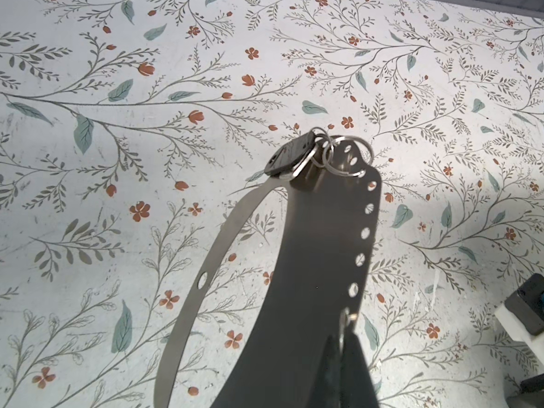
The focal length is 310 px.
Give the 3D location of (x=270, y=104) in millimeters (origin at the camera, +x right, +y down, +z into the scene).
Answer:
(1, -110, 366)

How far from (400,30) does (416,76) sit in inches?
3.31

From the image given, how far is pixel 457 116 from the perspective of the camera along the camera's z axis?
0.392 m

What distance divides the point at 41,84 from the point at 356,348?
382 mm

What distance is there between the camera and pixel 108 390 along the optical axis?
0.273 m

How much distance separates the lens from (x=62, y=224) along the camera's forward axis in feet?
1.010

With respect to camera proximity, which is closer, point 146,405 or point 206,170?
point 146,405

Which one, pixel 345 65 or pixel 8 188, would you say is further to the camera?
pixel 345 65

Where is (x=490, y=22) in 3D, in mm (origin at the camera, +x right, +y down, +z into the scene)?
(389, -305, 467)

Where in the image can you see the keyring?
(328, 155)

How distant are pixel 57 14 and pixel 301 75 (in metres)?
0.265

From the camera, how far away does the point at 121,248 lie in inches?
12.02

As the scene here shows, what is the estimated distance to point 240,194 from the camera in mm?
329

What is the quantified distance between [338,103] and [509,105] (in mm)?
286

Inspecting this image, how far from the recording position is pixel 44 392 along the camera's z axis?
0.271m

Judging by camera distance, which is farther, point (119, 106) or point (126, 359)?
point (119, 106)

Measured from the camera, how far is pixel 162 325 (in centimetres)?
28.9

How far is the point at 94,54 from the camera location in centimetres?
36.3
